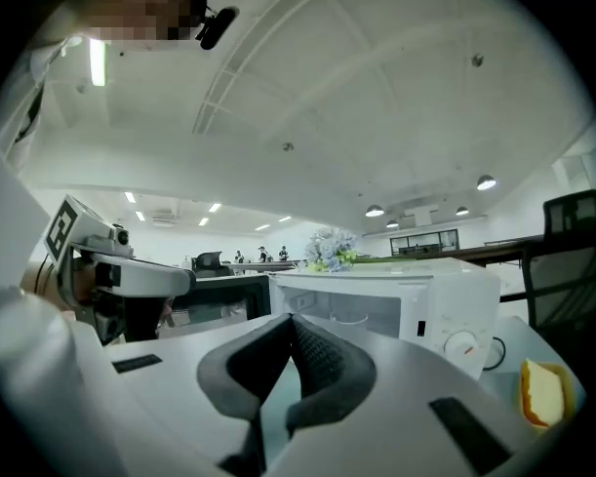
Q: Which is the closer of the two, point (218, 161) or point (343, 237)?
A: point (343, 237)
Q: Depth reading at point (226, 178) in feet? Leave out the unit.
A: 8.5
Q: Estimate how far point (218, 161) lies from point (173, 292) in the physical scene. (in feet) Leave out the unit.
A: 10.2
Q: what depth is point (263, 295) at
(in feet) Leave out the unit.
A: 1.2
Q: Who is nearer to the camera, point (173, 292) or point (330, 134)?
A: point (173, 292)
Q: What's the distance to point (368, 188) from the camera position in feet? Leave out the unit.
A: 15.1
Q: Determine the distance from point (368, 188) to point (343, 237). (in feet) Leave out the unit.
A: 17.1
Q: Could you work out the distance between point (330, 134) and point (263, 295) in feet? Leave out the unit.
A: 11.4
